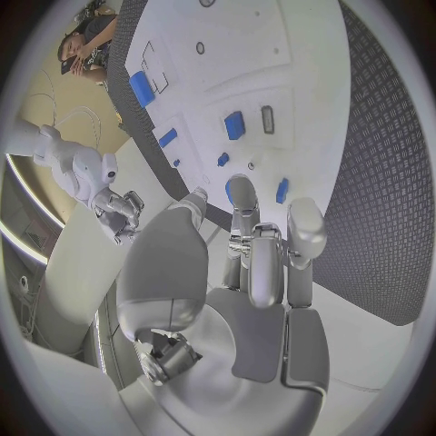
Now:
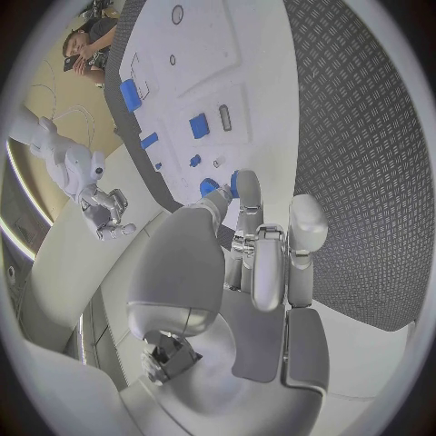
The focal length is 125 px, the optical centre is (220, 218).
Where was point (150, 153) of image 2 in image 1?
[166, 150]
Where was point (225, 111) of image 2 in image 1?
[269, 112]
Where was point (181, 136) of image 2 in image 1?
[207, 133]
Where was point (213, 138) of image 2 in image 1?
[249, 139]
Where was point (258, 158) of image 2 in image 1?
[299, 164]
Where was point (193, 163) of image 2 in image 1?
[220, 163]
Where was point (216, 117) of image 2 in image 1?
[256, 118]
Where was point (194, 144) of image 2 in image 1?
[224, 143]
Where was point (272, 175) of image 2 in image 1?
[312, 182]
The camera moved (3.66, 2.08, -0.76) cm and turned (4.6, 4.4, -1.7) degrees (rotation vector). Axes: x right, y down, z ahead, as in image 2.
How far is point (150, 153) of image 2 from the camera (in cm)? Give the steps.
In image 1: (166, 150)
Lens distortion: too large to triangulate
Depth ≈ 29.7 cm
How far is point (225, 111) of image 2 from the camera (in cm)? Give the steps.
In image 1: (269, 112)
Lens distortion: too large to triangulate
Depth ≈ 11.7 cm
